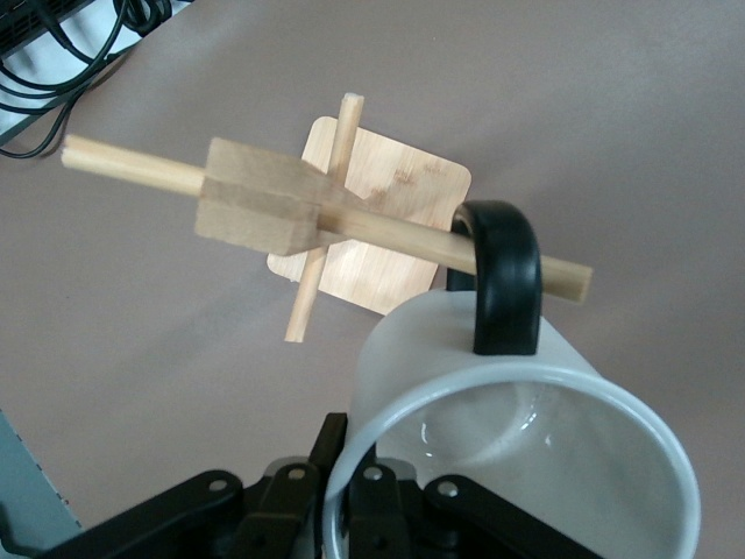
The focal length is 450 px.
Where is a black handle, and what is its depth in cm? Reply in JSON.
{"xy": [505, 282], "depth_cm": 10.9}
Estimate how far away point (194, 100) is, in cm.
44.7
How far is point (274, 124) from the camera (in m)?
0.45
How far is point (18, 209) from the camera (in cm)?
47.4
